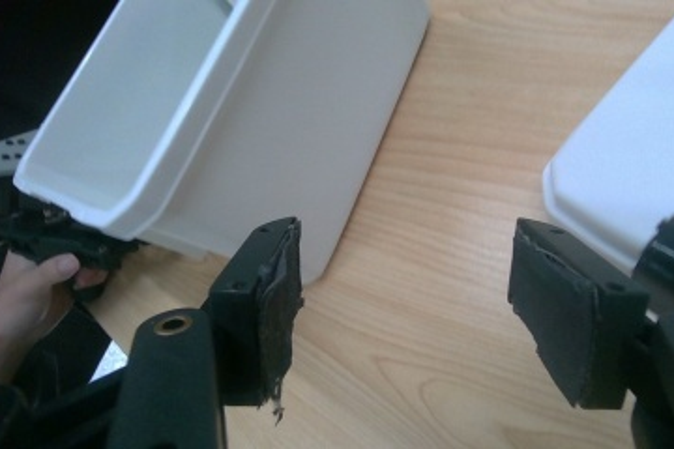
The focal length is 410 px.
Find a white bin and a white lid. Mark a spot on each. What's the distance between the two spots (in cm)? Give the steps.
White bin: pixel (283, 120), depth ≈ 19.8 cm
White lid: pixel (665, 148), depth ≈ 15.2 cm
Gap across the image ≈ 15.5 cm
Depth gap = 19.8 - 15.2 = 4.6 cm
Straight-line distance = √(gap across the image² + depth gap²) = √(15.5² + 4.6²) = 16.2 cm
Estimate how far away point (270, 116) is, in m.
0.191
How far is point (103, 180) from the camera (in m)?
0.279
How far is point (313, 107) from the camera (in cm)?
21.2
